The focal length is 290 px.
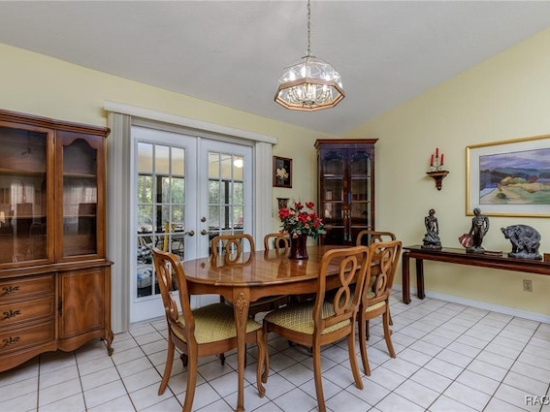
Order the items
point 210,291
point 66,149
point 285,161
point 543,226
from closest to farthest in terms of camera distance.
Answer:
point 210,291, point 66,149, point 543,226, point 285,161

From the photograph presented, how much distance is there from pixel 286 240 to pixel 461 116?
2649 millimetres

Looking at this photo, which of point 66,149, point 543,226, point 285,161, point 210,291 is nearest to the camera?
point 210,291

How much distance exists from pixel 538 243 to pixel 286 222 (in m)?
2.53

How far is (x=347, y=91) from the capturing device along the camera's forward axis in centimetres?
354

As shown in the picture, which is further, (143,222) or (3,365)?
(143,222)

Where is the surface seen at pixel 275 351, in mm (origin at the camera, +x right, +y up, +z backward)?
(12, -1222, -2423)

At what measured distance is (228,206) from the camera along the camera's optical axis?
3647 millimetres

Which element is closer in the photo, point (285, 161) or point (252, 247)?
point (252, 247)

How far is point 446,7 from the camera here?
2410 mm

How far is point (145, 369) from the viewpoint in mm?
2151

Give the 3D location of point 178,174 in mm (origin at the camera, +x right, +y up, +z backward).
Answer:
(-1063, 345, -3256)

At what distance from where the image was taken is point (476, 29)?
8.92ft

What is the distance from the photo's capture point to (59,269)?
7.25 ft

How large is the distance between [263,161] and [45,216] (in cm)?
233

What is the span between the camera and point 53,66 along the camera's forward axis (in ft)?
8.17

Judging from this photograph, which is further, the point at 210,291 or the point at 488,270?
the point at 488,270

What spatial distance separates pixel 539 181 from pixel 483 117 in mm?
931

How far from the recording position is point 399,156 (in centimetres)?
410

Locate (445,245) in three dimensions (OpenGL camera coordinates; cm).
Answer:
(221, -51, -364)

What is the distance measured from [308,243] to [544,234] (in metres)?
2.79

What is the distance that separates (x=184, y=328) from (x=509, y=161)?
12.0 feet

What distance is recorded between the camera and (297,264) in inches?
86.1
